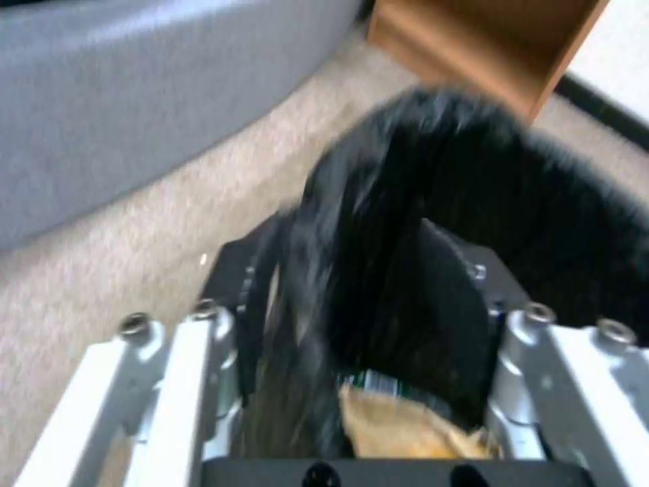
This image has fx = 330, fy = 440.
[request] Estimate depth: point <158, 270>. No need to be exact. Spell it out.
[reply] four hundred fourteen millimetres
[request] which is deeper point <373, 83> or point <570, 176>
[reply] point <373, 83>
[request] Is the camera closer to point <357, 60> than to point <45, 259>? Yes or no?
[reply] no
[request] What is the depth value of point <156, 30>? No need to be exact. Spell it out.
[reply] three hundred seventy millimetres
